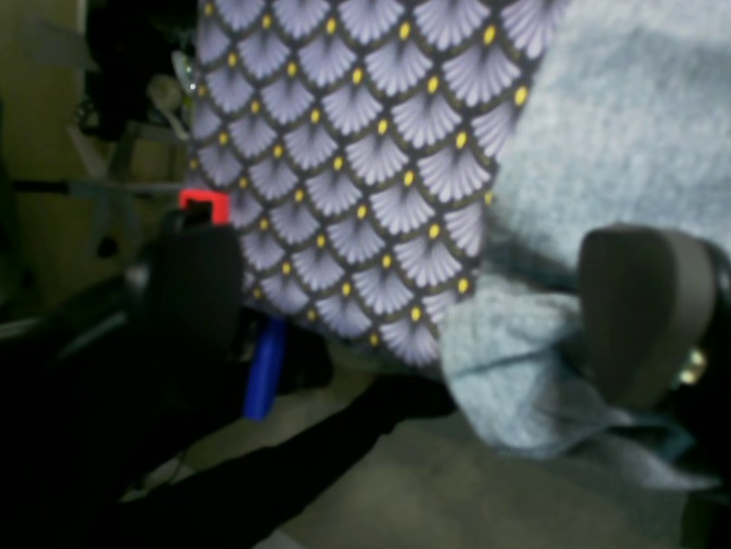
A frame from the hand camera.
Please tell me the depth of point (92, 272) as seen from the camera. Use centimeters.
~190.6 centimeters.
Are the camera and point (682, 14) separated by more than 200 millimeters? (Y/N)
N.
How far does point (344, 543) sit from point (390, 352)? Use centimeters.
~128.8 centimeters.
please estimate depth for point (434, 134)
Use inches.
~7.5 inches.
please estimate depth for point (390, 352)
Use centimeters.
~21.7 centimeters.
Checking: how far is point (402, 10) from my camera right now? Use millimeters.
~192 millimeters.
